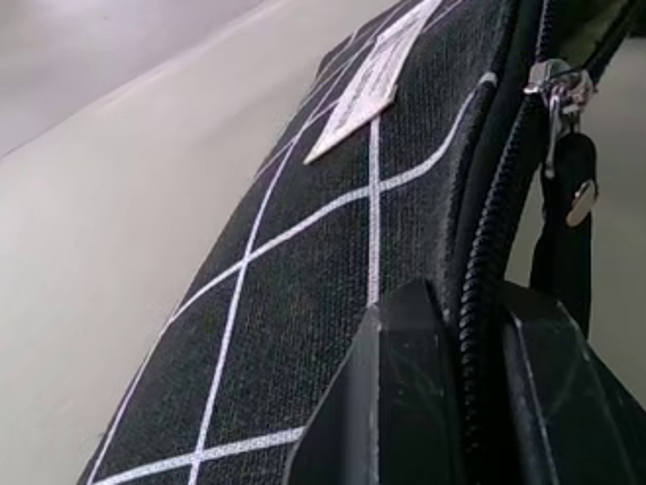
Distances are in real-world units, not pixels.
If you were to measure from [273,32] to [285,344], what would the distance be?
22.4cm

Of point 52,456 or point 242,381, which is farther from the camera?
point 52,456

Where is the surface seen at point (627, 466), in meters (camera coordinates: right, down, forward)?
(0.025, 0.018, 0.061)

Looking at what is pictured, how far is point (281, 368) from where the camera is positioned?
128mm

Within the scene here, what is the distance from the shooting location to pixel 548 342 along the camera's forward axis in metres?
0.072

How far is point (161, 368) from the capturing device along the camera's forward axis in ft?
0.530

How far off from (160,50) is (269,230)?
0.195m

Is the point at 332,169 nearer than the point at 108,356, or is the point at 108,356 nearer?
the point at 332,169

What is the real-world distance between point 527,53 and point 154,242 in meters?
0.148

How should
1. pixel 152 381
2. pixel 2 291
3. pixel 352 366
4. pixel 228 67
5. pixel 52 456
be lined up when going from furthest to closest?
pixel 228 67 > pixel 2 291 > pixel 52 456 > pixel 152 381 > pixel 352 366

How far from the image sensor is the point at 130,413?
16.0cm

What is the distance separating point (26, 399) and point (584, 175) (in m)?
0.152

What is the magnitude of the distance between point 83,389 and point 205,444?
0.078m

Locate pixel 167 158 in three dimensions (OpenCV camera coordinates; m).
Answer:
(-0.052, -0.029, 0.271)

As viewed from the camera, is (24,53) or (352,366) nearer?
(352,366)

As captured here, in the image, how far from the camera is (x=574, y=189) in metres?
0.109

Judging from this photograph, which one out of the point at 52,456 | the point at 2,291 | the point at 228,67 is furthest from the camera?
the point at 228,67

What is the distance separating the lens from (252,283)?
5.95 inches

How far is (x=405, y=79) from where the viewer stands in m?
0.151

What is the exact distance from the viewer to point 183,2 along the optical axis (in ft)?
1.182

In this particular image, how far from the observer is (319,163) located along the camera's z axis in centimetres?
16.1

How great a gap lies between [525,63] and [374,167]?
0.113 ft

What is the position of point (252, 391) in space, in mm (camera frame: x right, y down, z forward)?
(-12, 25, 131)
